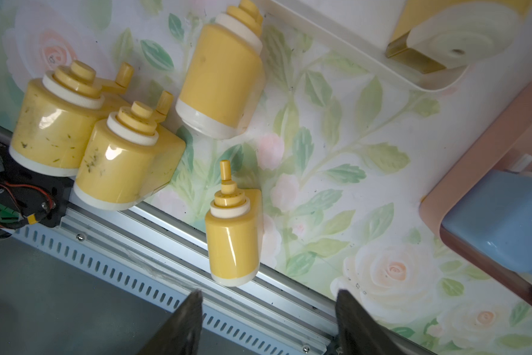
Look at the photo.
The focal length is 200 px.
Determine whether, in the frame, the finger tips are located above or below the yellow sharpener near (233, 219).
below
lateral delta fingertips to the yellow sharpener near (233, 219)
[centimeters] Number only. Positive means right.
-3
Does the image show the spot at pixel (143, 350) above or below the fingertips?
below
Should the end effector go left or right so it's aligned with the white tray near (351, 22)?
right
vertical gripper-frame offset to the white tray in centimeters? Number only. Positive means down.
-13
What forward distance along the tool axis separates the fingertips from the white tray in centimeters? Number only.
17
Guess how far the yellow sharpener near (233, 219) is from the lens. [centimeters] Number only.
17
